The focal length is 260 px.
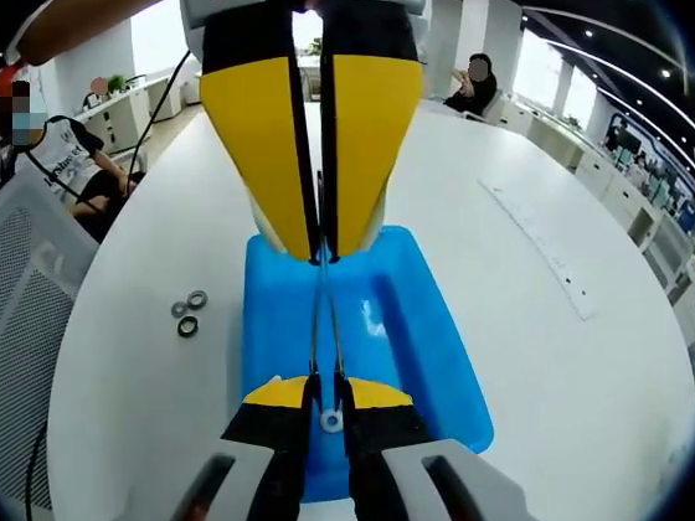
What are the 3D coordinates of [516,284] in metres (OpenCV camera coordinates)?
(0.188, 0.026, 0.246)

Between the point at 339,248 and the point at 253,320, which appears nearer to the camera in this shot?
the point at 339,248

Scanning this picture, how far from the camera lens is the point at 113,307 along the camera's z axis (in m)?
0.172

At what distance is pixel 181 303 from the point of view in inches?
7.47

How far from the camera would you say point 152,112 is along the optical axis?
105.08 inches

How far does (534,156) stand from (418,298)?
78.9 centimetres

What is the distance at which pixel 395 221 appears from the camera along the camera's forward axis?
29.3cm

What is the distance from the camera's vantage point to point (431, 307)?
164 mm

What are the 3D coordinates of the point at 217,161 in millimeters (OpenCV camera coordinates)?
(-207, -160, 365)

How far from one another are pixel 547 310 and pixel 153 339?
38.2 cm

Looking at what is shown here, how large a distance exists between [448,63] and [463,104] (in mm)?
2440

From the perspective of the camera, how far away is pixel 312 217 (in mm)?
59

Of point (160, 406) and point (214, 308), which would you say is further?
point (214, 308)

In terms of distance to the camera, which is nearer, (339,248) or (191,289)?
(339,248)

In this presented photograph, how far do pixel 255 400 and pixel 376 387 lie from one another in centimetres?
4.6

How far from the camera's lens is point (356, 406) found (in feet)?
0.265

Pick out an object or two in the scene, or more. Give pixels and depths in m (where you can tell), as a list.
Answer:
- tweezers [336, 329]
- container [428, 330]: 0.164 m

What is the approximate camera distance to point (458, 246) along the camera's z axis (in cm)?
27.7
